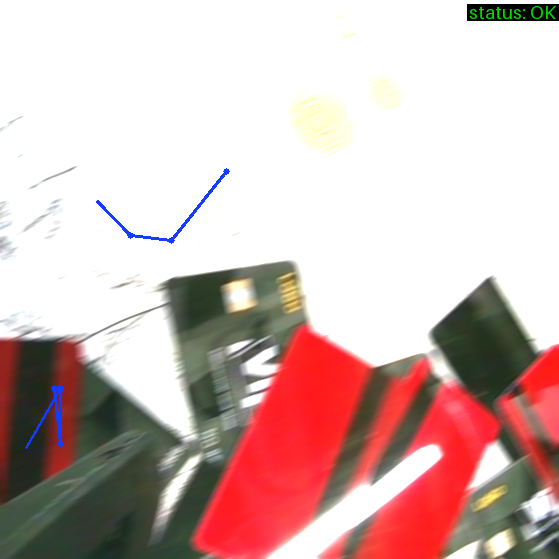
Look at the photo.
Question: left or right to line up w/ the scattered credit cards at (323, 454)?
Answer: left

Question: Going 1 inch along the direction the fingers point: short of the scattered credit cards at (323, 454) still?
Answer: yep

